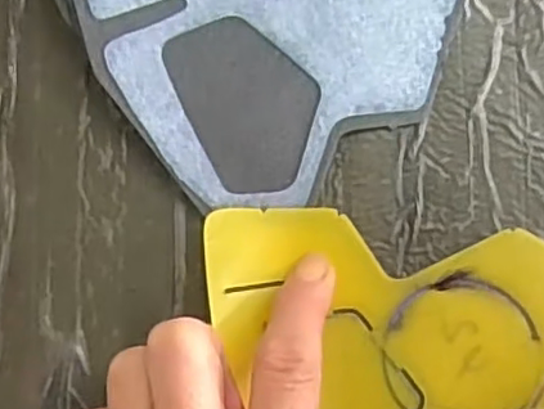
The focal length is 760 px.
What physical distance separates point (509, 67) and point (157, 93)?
0.116m

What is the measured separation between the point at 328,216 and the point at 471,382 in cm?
6.9

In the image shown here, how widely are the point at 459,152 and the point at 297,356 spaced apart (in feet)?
0.300

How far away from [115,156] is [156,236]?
0.031 m

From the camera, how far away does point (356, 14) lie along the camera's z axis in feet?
0.818

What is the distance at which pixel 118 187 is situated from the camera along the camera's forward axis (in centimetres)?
25.5

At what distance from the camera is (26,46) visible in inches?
10.39

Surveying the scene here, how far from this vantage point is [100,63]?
0.248m

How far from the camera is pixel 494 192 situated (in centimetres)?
24.9

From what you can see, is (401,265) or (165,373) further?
(401,265)

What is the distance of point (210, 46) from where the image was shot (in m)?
0.250

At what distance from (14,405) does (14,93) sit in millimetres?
106

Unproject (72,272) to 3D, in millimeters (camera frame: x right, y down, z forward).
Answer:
(-66, 22, 252)

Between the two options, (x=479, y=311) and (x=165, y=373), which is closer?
(x=165, y=373)

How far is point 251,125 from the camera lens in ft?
0.819

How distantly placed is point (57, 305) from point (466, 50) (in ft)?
0.525

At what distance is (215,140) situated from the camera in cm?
24.9

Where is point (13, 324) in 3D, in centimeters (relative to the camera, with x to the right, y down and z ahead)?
(-8.6, 4.0, 25.1)

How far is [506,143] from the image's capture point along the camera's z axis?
251 millimetres

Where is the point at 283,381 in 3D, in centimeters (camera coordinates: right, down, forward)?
(0.3, 4.8, 20.5)

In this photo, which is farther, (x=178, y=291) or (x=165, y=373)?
(x=178, y=291)
